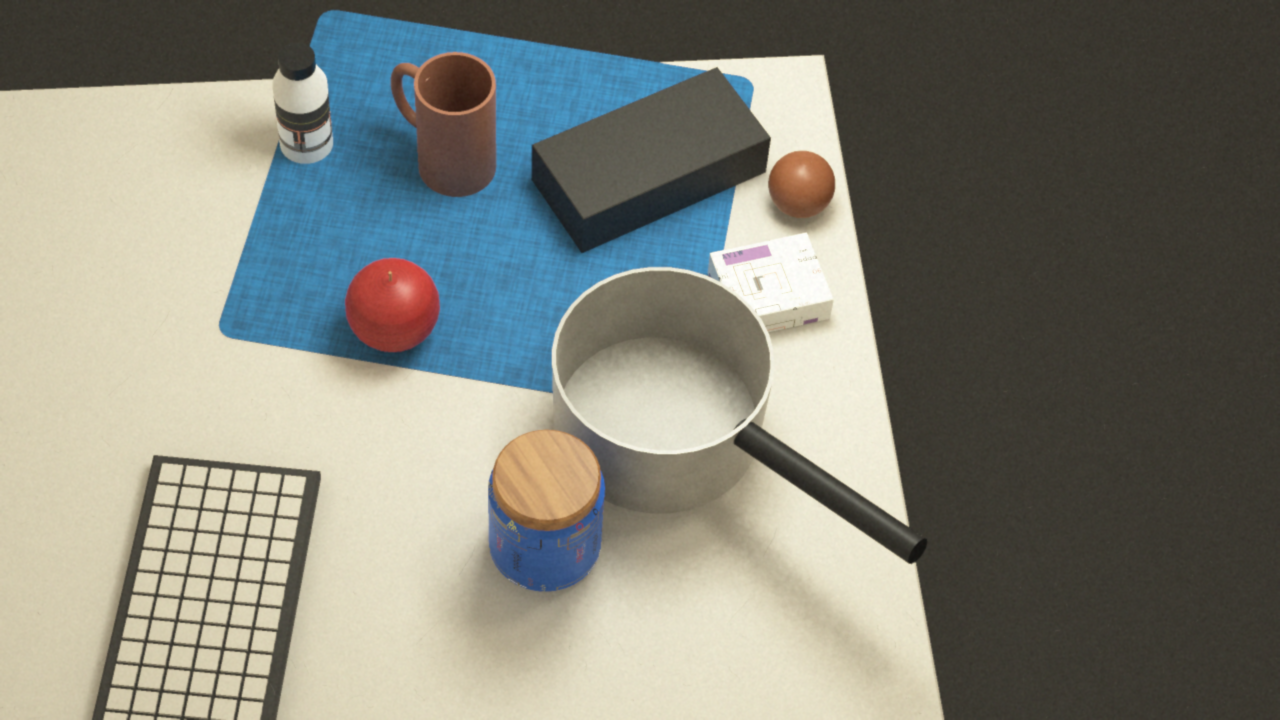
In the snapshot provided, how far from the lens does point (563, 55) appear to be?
2047mm

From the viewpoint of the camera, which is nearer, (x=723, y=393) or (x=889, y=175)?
(x=723, y=393)

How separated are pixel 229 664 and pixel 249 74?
128.8cm

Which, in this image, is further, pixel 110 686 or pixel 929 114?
pixel 929 114

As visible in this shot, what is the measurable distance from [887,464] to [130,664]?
60.2 cm

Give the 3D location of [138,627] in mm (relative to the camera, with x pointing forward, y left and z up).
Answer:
(1707, 370, -197)

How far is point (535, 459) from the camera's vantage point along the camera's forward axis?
1.696 metres

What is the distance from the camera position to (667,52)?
288.4cm

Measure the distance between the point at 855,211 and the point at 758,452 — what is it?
42.56 inches

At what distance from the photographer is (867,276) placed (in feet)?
8.897

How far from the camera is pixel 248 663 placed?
1.695 m

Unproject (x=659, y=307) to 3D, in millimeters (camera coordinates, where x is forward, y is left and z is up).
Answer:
(1849, -16, 42)

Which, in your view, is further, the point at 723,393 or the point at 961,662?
the point at 961,662

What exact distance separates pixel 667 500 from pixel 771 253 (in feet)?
0.809

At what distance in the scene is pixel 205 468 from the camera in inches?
70.19

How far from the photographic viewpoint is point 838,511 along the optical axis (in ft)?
5.533

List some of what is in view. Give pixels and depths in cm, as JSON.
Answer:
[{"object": "box", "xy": [776, 280], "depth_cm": 188.9}, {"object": "jar", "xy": [545, 510], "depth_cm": 167.3}]

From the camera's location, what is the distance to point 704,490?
178.2 centimetres
